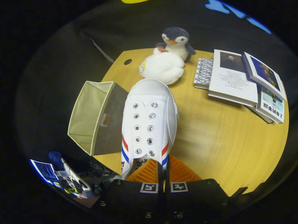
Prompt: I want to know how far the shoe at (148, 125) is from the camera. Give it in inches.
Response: Along the camera's viewing axis, the shoe at (148, 125) is 4.9 in out.

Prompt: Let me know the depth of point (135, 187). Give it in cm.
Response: Point (135, 187) lies at roughly 6.1 cm from the camera.

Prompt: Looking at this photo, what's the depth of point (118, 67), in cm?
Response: Looking through the camera, point (118, 67) is about 60.6 cm away.

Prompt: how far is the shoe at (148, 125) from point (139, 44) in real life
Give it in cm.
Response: Point (139, 44) and the shoe at (148, 125) sit about 74.2 cm from each other.

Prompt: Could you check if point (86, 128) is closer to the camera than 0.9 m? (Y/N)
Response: Y

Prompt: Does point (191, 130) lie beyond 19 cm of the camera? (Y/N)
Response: Y

